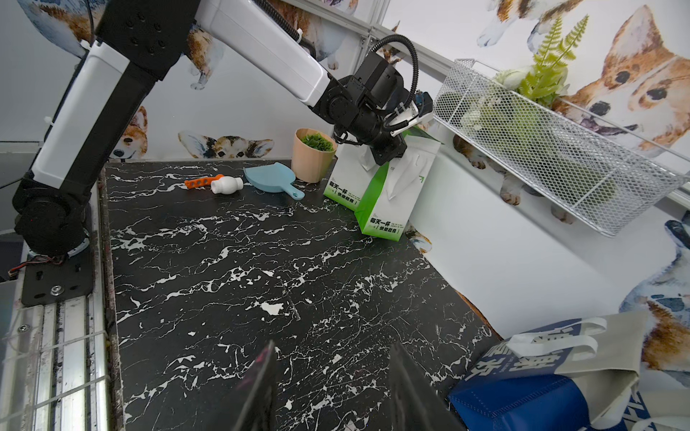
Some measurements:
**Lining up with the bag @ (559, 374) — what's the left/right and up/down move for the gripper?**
11.5 in right, 8.8 in down

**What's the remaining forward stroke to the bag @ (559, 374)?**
around 5.4 in

